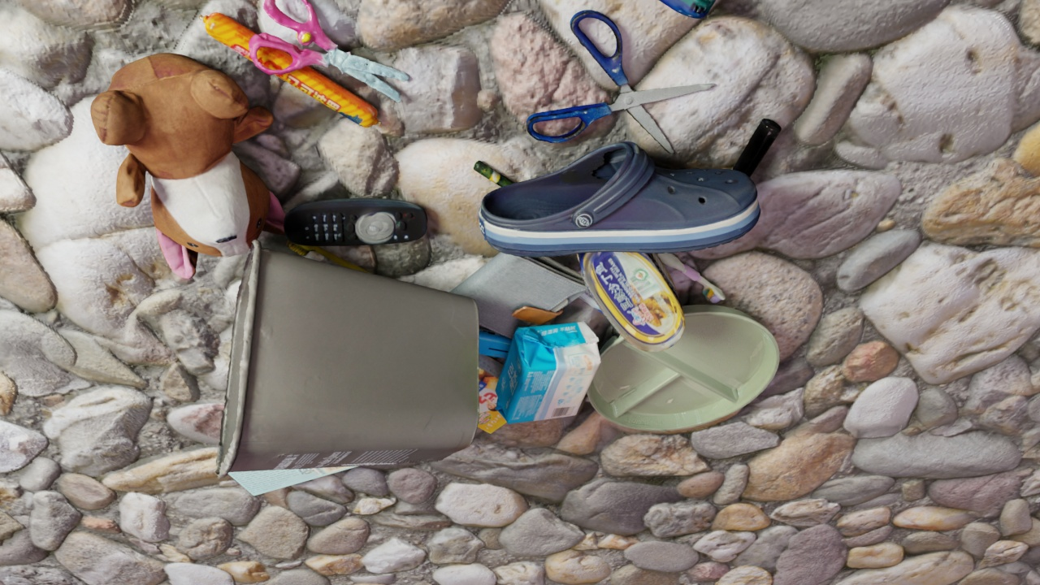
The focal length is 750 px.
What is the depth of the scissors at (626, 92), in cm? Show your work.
Edges: (579, 12), (707, 90)
Physical span parallel to the image plane ≈ 13.3 cm
Span in pixels = √((707 − 579)² + (90 − 12)²) = 150 px
Depth = focal length × physical span ÷ span in pixels = 750 × 13.3 ÷ 150 = 66.5 cm
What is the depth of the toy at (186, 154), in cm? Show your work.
Edges: (185, 55), (185, 279)
Physical span parallel to the image plane ≈ 19.3 cm
Span in pixels = 279 − 55 = 224 px
Depth = focal length × physical span ÷ span in pixels = 750 × 19.3 ÷ 224 = 64.6 cm
